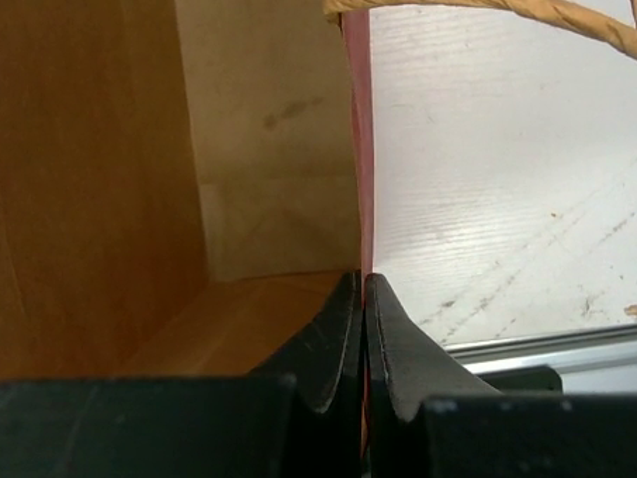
What's the distance from my viewpoint to the surface at [186, 159] in mm? Roughly is fine.
349 millimeters
For my depth test, please say which of the surface at [349, 387] and the surface at [542, 54] is the farther object.
the surface at [542, 54]
Depth of the surface at [190, 96] from the viewer in mm? Roughly is fine.
356 millimeters
I'm wondering how far the surface at [613, 269] is from the surface at [558, 212]. Give it in mm. Roughly is fine.
60 millimeters
Let me know the depth of the surface at [613, 269]. Give it in mm. Roughly is fine.
384 millimeters
Tell me how far into the scene the surface at [504, 238] sits, measured from the camera. Give it in mm. Roughly is fine.
385 millimeters
From the camera, how far is the surface at [558, 212] in mm? Roughly is fine.
378 millimeters
Please compute the straight-line distance between the surface at [186, 159] and the surface at [190, 96]. Give it in mm. Roughly is fine.
42 millimeters
